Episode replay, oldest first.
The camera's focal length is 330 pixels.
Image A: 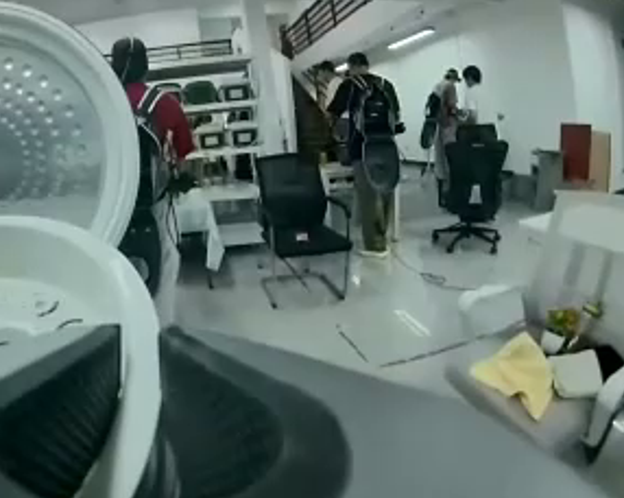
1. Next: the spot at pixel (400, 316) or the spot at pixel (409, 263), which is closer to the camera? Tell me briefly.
The spot at pixel (400, 316), by the look of it.
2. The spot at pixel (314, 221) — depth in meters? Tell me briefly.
Roughly 2.52 m from the viewpoint.
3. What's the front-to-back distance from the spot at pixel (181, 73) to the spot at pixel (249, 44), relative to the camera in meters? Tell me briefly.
Close to 0.43 m.
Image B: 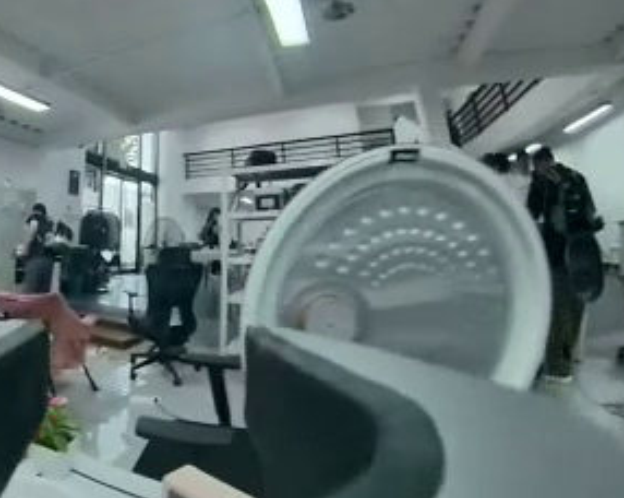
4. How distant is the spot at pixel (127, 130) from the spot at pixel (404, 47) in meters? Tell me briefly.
Somewhere around 3.32 m.
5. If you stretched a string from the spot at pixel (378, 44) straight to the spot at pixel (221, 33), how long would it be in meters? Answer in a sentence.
I'd say 1.51 m.
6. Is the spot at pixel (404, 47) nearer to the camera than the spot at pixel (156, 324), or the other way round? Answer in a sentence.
The nearer one is the spot at pixel (156, 324).
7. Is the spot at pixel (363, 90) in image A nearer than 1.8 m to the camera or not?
No
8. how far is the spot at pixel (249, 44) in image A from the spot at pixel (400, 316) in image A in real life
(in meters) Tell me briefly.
2.78 m or so.
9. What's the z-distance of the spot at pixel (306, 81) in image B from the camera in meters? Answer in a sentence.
It's 3.45 m away.
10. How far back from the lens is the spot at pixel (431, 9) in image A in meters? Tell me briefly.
Somewhere near 4.39 m.
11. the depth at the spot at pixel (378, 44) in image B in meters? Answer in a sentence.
Its depth is about 2.94 m.
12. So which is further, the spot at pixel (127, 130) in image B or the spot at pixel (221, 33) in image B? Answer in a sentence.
The spot at pixel (127, 130) in image B is farther.
